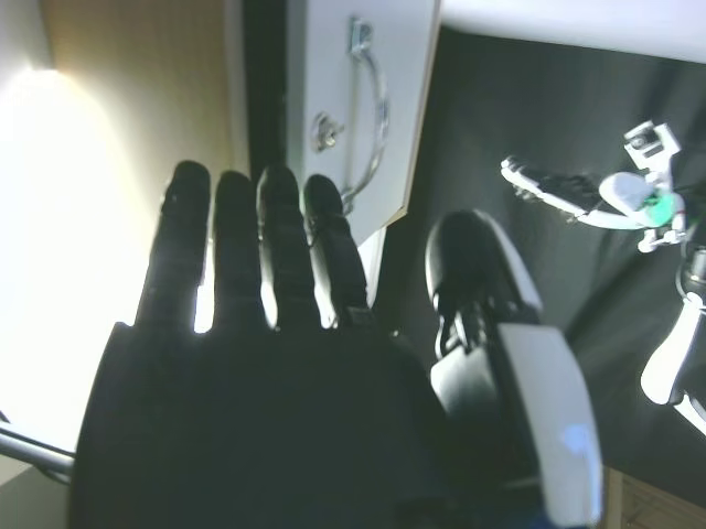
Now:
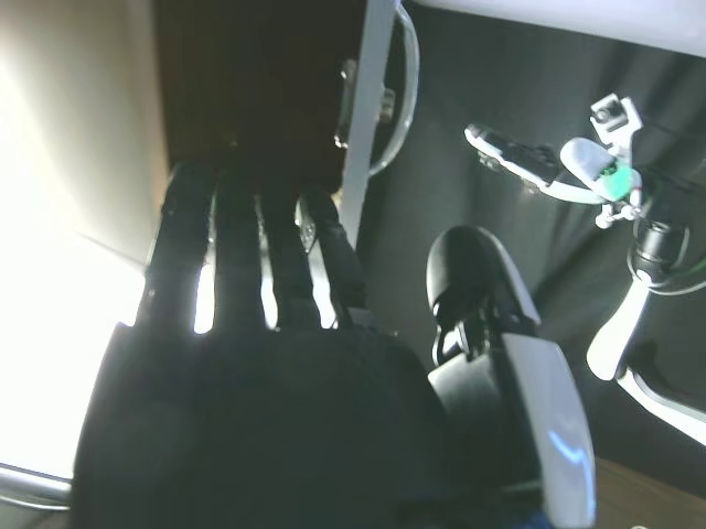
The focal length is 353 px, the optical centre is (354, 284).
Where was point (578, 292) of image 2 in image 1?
[625, 313]
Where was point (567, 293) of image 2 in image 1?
[613, 313]
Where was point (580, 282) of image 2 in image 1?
[627, 302]
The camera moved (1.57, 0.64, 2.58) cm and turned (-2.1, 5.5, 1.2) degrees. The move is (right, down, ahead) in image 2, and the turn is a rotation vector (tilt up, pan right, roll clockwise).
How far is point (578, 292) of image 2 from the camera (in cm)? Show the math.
In image 1: (625, 313)
Lens distortion: too large to triangulate
Depth by eye ≈ 95.1 cm
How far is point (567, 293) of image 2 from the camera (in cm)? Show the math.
In image 1: (613, 313)
Lens distortion: too large to triangulate
Depth by eye ≈ 96.3 cm
